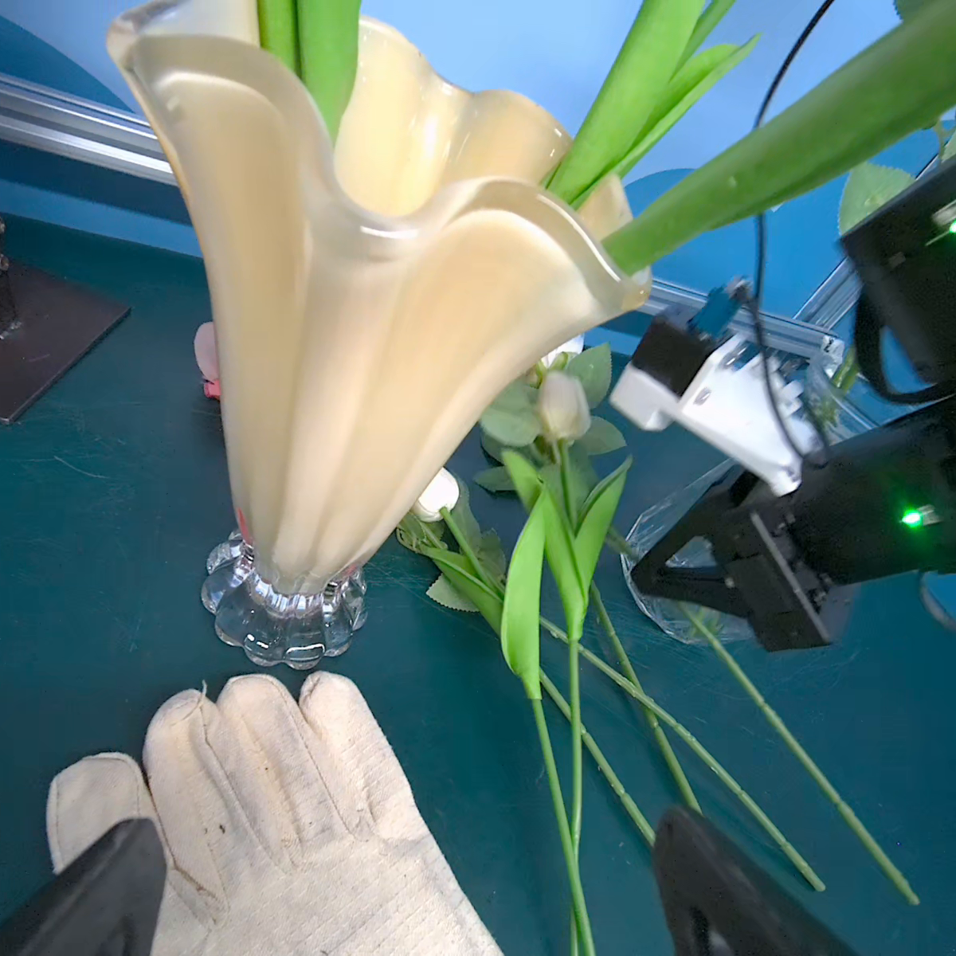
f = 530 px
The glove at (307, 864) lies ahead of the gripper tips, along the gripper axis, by 0.069 m.
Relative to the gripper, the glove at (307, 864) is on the left.
